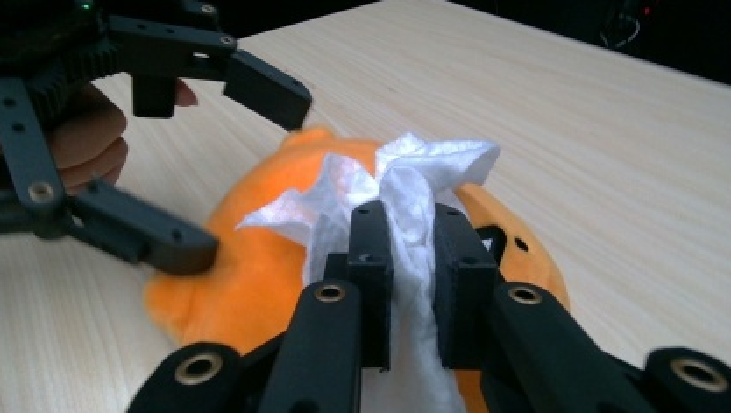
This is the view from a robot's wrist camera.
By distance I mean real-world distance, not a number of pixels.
(1) Give an estimate of the distance between the spot at pixel (78, 245) and the spot at pixel (104, 161). Round it.
Solution: roughly 10 centimetres
(2) From where this photo was taken, how far away is the spot at pixel (55, 245)? Round it.
Solution: roughly 24 centimetres
(3) Checking: how far is the spot at pixel (572, 279) from the spot at pixel (354, 104)? Round it.
Solution: roughly 24 centimetres
(4) Need depth of the spot at pixel (78, 245) from the camera. Round it.
Solution: roughly 24 centimetres
(5) Please tell me the depth of the spot at pixel (241, 46) as seen from the camera. Round it.
Solution: roughly 47 centimetres
(6) Am I right that the spot at pixel (104, 161) is closer to the camera than the spot at pixel (572, 279), or not? Return a boolean.
Solution: true
